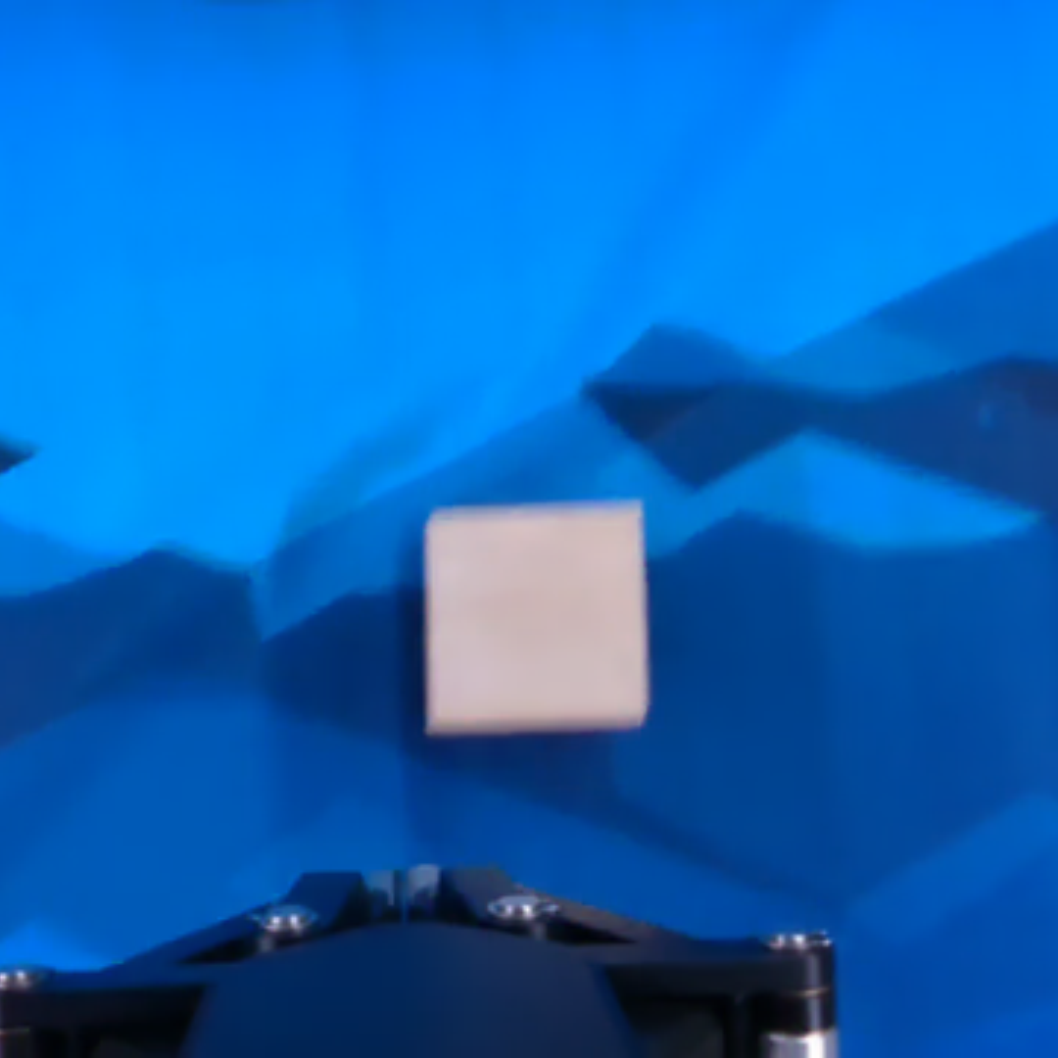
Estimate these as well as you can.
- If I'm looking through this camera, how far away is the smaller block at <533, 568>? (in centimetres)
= 37.5
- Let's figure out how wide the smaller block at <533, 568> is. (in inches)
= 2.4
